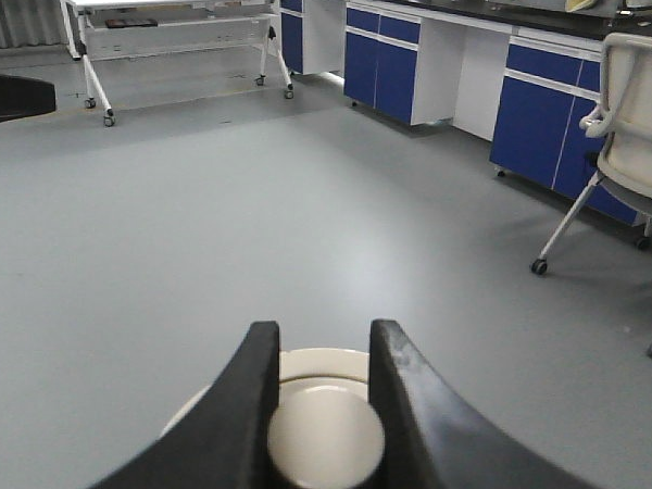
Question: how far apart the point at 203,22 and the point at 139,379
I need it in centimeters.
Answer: 278.0 centimeters

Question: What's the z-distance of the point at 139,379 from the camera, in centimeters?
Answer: 146.8 centimeters

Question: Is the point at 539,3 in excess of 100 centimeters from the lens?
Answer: Yes

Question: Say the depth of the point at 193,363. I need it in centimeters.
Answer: 152.4 centimeters

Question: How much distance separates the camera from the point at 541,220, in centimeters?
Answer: 233.3 centimeters

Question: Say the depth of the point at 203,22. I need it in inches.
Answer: 138.9 inches

